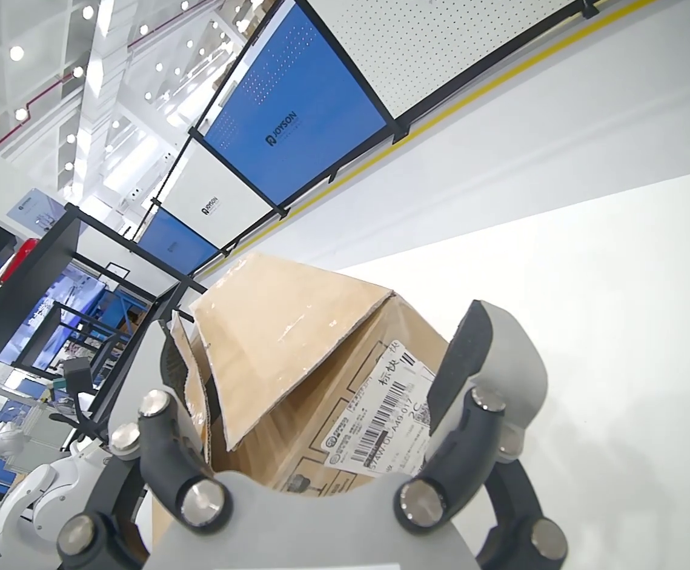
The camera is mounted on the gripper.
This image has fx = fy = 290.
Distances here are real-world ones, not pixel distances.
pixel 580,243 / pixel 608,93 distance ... 139.8cm
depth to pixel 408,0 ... 162.4cm
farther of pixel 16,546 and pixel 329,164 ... pixel 329,164
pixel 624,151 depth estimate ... 95.4cm
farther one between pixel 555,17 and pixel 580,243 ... pixel 555,17
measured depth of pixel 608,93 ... 113.4cm
